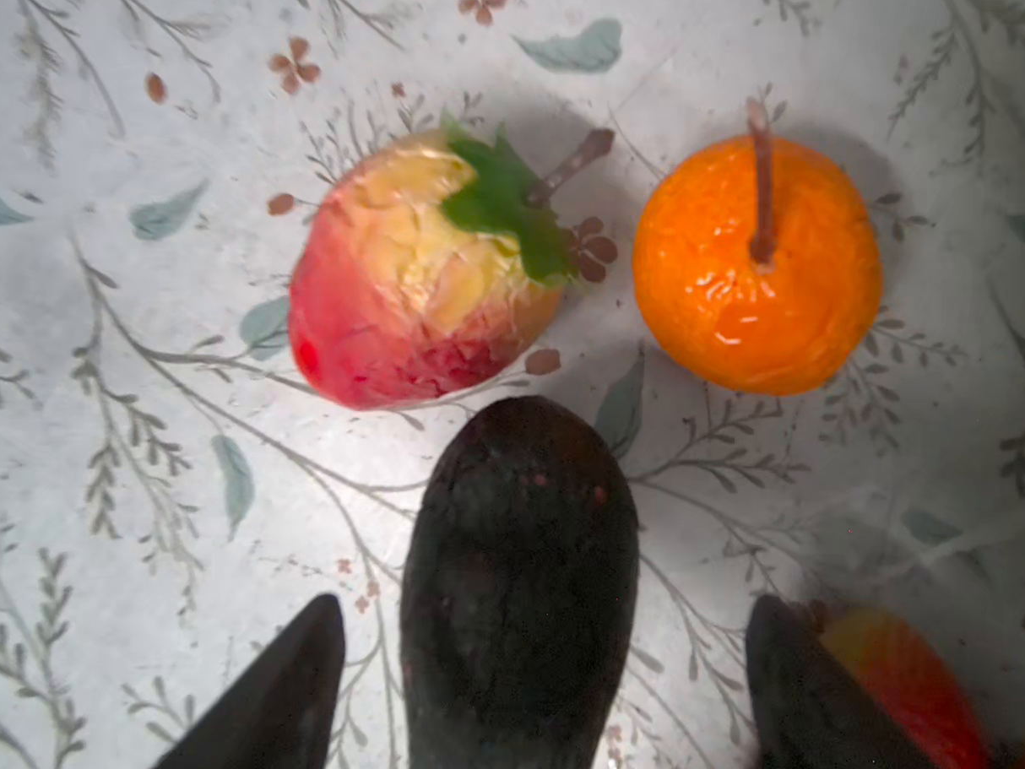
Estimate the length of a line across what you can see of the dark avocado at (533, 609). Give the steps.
Actual span ≈ 4.4 cm
Edges: (400, 609), (633, 609)
Apparent span = 633 − 400 = 233 px
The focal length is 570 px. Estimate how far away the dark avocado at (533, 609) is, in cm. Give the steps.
Distance from the camera = focal length × actual span ÷ apparent span = 570 × 4.4 ÷ 233 = 10.8 cm
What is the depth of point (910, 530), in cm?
13.8
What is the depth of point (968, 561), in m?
0.137
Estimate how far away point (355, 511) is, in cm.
15.4
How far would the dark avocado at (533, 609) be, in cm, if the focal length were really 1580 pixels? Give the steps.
Distance from the camera = focal length × actual span ÷ apparent span = 1580 × 4.4 ÷ 233 = 29.8 cm
